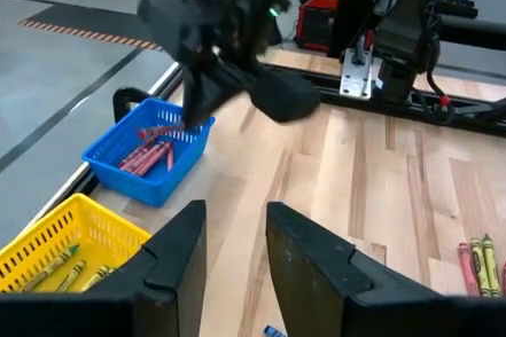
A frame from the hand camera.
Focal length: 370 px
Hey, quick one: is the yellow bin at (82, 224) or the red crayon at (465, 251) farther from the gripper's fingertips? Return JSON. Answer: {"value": "red crayon"}
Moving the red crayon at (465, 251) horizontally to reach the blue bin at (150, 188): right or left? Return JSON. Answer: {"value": "left"}
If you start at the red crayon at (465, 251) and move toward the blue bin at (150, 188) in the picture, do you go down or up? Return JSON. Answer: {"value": "up"}
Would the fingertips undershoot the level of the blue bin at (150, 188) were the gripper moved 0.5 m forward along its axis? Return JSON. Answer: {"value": false}
